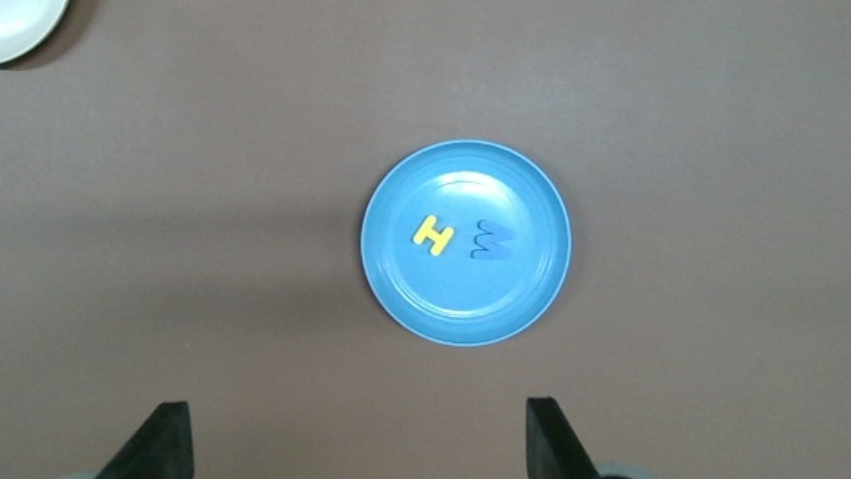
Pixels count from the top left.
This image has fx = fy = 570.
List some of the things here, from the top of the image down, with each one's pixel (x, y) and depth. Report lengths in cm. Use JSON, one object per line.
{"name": "yellow letter H", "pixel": [440, 239], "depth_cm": 55.4}
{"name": "blue plate", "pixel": [465, 242], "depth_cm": 55.5}
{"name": "blue letter M", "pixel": [489, 246], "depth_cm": 55.4}

